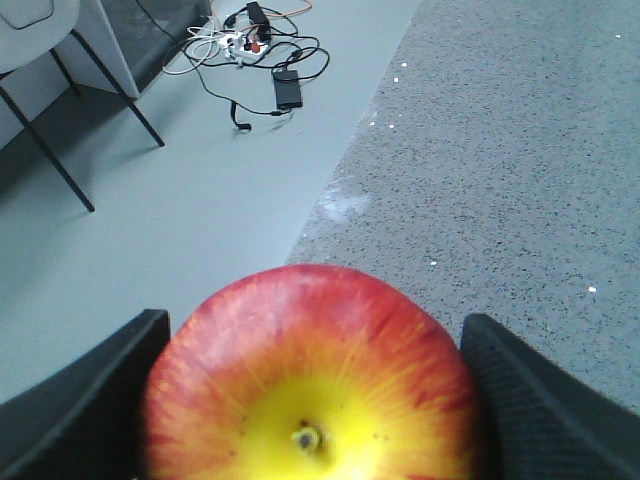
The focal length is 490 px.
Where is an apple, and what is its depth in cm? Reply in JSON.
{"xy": [307, 372], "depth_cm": 9.3}
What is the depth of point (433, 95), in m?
0.603
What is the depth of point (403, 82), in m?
0.621
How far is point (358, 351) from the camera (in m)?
0.095
